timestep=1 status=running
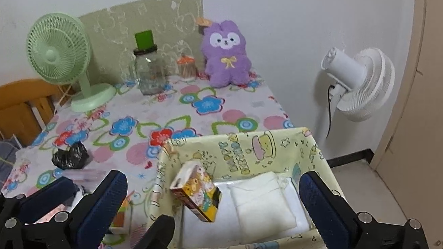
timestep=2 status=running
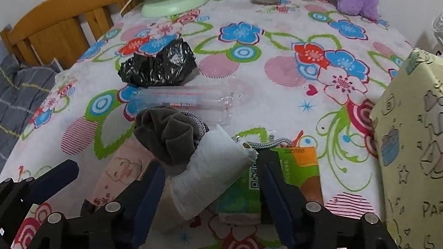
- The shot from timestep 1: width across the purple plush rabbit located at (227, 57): 12.1 centimetres.
